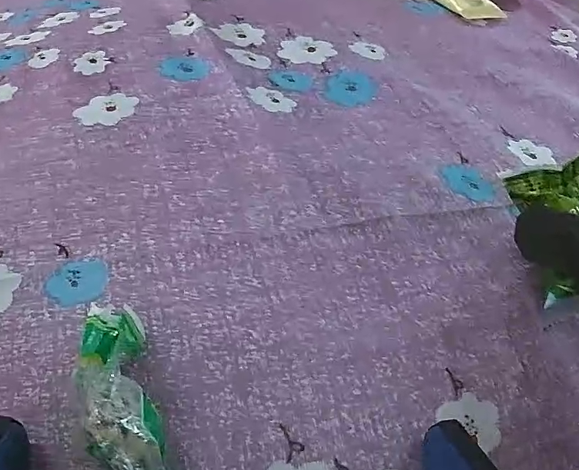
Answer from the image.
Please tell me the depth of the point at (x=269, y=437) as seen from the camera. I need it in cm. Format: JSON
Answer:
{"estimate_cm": 10.9}
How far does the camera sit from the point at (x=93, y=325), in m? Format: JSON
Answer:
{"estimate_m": 0.107}
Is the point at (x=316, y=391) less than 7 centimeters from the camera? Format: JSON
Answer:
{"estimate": false}
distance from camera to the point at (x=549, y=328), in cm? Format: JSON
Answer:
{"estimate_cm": 14.0}
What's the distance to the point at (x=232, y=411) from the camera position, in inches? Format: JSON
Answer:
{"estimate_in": 4.4}
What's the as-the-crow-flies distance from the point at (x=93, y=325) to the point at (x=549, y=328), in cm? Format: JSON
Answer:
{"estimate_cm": 14.0}
